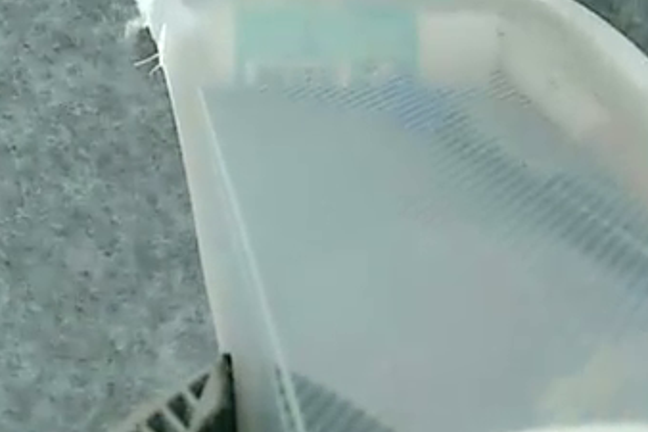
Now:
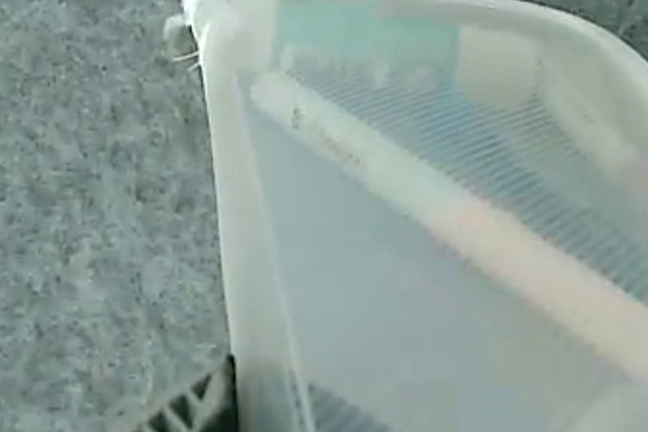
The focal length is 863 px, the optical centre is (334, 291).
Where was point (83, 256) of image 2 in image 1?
[170, 327]
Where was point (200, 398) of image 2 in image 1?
on the gripper
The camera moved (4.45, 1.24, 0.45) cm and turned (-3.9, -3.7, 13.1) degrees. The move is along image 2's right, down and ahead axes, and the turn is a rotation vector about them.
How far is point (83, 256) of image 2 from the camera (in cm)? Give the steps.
Match in image 1: (170, 327)
Lens distortion: small
With the camera's turn undone = (170, 327) rotated by (3.9, 3.7, -13.1) degrees = (233, 298)
Disparity in x = 233 - 83 = 150 px
Pixels from centre = 233 - 334 = -101 px
Depth = (focal length × move right - pixels from centre × move ahead) / disparity = (863 × 4.45 - (-101) × 0.45) / 150 = (3840.35 - (-45.45)) / 150 = 3885.8 / 150 = 25.9 cm
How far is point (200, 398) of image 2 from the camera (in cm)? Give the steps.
Match in image 1: it moves with the camera, so can't triangulate
Depth by eye ≈ 13.2 cm
